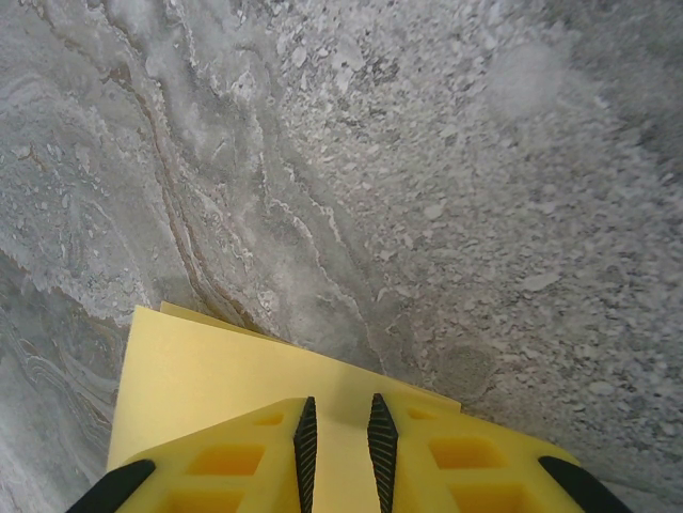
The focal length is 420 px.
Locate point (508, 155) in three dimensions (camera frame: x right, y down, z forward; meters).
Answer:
(0.029, -0.018, 0.073)

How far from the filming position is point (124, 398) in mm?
148

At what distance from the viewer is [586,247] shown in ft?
0.226

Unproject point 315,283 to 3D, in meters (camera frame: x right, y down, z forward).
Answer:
(-0.006, 0.006, 0.098)

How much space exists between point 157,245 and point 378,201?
0.075 meters

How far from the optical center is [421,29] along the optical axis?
77 millimetres

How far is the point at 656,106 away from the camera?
0.202 ft

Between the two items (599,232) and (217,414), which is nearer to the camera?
(599,232)

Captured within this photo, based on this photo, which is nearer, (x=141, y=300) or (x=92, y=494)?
(x=92, y=494)

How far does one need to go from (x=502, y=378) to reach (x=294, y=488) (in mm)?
43

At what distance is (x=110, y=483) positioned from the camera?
58mm

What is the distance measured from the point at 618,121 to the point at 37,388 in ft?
0.756

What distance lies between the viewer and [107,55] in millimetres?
126

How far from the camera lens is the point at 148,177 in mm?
124

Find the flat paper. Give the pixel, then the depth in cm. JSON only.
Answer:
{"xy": [215, 386], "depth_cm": 12.0}

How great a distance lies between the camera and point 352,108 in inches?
3.42

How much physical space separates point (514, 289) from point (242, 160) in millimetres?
70

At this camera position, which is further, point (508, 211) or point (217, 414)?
point (217, 414)
